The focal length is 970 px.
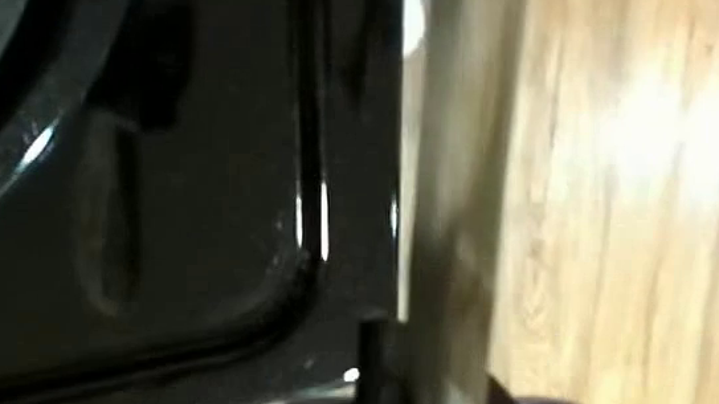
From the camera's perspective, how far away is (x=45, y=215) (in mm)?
237

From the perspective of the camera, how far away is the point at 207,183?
0.250 metres

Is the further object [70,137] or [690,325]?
[690,325]

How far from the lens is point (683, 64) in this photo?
1439 mm

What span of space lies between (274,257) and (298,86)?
0.154ft

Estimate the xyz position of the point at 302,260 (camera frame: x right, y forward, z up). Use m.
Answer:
(-0.016, 0.268, -0.016)

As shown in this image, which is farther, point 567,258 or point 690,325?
point 690,325

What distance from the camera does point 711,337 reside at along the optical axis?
163.1cm

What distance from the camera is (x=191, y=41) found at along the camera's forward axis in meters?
0.236

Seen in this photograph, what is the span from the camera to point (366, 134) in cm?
25.8

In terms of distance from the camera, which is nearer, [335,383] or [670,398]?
[335,383]

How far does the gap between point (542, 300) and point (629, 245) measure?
0.153m

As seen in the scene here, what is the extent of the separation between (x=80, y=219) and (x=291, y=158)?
5.7 centimetres

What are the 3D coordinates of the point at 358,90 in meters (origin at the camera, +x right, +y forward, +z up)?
(-0.001, 0.253, 0.028)

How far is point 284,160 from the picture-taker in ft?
0.839

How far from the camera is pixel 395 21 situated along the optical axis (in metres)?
0.250

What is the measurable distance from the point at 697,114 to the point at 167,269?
133.4 centimetres
